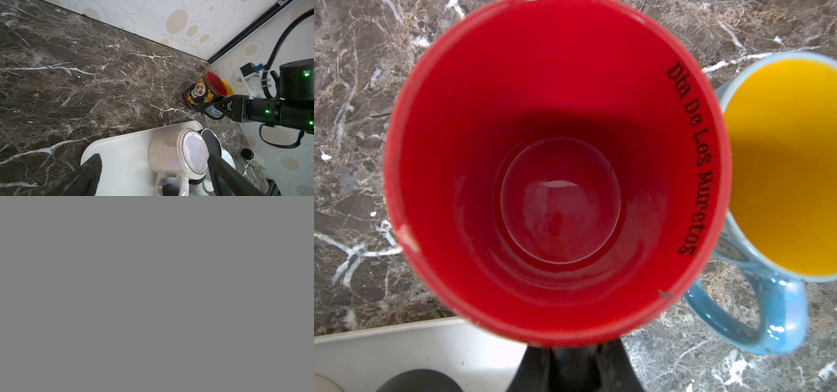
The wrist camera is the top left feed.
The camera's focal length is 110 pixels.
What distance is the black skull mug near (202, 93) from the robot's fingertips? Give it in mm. 327 millimetres
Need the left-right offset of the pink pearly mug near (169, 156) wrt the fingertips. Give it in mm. right: 28 millimetres
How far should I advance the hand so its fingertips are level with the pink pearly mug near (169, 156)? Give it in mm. 76 millimetres
